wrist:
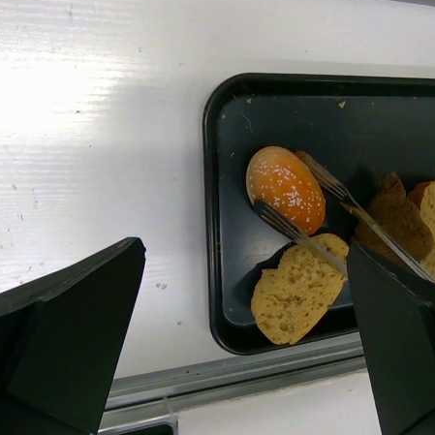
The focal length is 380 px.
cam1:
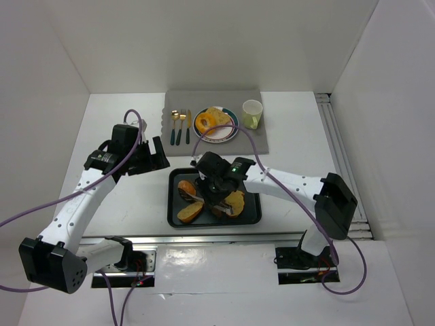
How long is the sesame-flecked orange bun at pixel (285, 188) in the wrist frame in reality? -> 7.0 centimeters end to end.
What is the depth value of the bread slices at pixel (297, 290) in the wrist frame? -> 33.4 centimeters.
